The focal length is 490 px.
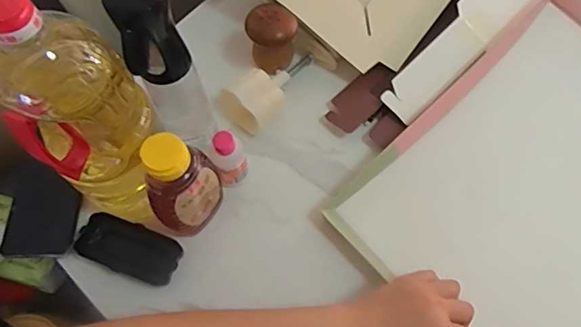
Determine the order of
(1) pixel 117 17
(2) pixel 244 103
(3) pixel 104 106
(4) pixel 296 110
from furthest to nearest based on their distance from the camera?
(4) pixel 296 110
(2) pixel 244 103
(3) pixel 104 106
(1) pixel 117 17

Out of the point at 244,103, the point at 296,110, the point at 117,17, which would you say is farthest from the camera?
the point at 296,110

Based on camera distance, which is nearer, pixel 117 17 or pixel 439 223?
pixel 117 17

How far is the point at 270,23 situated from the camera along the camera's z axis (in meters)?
0.580

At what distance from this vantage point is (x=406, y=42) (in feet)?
2.033

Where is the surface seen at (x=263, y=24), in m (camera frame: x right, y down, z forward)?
(-0.031, -0.164, 0.581)

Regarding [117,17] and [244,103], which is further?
[244,103]

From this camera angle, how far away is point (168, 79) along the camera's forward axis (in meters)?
0.479

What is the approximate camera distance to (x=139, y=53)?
1.386 ft

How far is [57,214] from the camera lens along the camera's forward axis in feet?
1.873

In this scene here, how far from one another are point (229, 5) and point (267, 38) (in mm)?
161

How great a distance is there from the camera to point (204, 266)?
55.5 cm

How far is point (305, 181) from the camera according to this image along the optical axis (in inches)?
23.28

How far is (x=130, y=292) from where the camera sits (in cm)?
54.1

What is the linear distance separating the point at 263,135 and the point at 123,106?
0.196 m

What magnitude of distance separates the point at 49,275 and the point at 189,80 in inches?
13.11

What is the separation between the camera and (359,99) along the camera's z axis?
1.999 ft

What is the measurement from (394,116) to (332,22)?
5.50 inches

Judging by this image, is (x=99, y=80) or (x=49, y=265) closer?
(x=99, y=80)

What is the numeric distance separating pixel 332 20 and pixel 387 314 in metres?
0.355

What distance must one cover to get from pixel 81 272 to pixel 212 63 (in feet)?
1.163

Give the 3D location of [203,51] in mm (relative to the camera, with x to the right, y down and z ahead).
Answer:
(-129, -167, 735)

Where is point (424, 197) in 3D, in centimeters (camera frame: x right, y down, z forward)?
(18.3, 4.6, 65.8)
